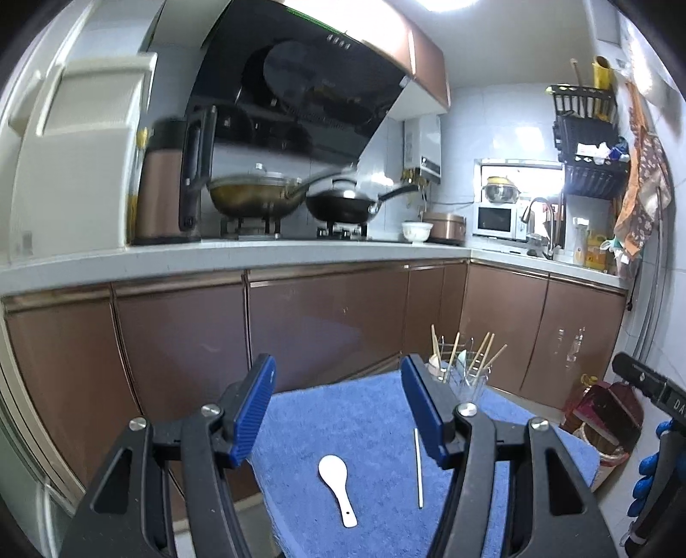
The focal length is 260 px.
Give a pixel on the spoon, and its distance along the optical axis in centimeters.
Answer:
(339, 487), 31.4 centimeters

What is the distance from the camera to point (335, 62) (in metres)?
0.708

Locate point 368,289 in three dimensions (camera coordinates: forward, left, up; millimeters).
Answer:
(730, -81, -1)

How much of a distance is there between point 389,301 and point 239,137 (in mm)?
822

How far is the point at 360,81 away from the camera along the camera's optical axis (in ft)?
2.699

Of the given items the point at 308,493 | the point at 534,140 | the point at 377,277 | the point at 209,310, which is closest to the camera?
the point at 308,493

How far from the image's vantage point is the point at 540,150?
122.6 centimetres

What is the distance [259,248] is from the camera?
481 mm

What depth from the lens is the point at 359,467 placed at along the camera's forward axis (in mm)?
366

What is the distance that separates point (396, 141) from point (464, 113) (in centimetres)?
72.1

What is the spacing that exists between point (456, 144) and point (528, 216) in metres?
0.885

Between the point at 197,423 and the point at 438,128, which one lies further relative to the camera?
the point at 438,128

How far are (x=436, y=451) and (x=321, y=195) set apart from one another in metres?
0.966

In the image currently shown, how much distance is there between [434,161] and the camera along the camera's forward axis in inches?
64.36

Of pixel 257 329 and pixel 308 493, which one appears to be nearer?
pixel 308 493

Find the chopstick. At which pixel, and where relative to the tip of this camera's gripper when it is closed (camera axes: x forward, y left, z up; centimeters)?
[418,468], offset (22.5, -13.4, -26.9)

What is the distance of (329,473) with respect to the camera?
0.339 metres

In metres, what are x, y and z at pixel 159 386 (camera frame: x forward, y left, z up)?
(0.386, 0.339, -0.183)

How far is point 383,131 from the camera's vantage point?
1.455 meters
